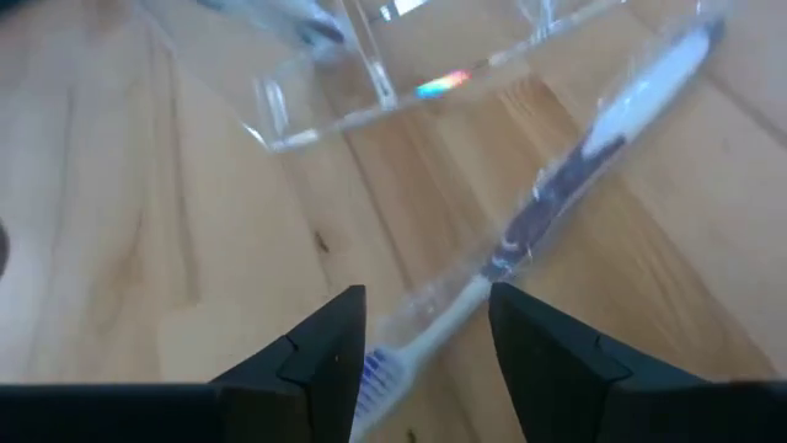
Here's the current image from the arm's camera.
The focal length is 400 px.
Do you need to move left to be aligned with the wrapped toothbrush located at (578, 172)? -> No
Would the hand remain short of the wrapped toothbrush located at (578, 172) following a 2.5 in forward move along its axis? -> No
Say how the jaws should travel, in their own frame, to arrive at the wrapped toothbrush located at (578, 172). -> 2.0 in to the right, 1.0 in up, 1.4 in forward
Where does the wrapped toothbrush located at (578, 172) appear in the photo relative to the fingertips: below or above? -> Above
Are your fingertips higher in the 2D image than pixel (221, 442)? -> Yes
